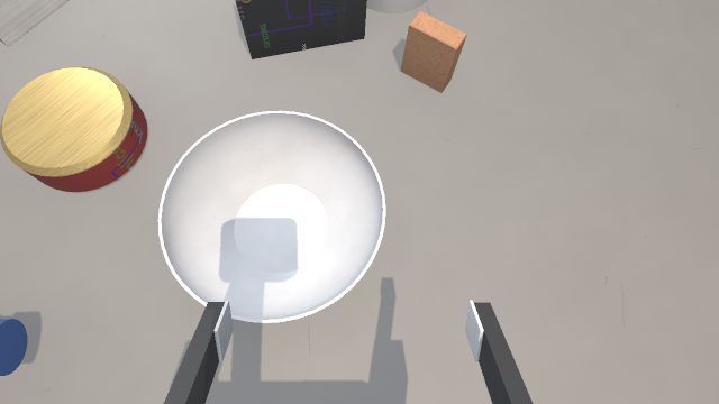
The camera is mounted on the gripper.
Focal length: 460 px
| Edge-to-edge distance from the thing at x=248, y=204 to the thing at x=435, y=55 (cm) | 9cm |
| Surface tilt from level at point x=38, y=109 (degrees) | 0° |
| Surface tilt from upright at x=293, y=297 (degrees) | 50° |
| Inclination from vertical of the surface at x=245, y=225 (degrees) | 90° |
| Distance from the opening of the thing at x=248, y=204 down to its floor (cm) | 4cm |
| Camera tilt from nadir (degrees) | 21° |
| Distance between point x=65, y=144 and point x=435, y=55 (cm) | 26cm |
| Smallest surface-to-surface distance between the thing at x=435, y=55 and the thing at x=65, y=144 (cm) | 20cm |
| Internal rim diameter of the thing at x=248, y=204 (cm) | 13cm |
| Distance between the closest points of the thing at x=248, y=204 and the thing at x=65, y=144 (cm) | 5cm |
